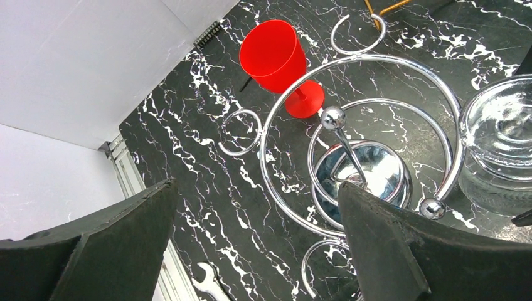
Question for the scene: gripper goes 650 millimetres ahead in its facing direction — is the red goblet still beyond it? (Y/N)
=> N
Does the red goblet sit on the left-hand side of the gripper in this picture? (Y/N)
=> N
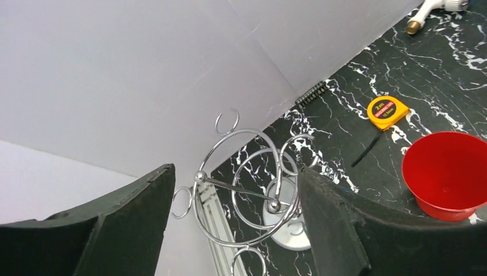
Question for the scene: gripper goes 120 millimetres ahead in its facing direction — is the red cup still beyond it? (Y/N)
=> N
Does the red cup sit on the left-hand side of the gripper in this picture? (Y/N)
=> N
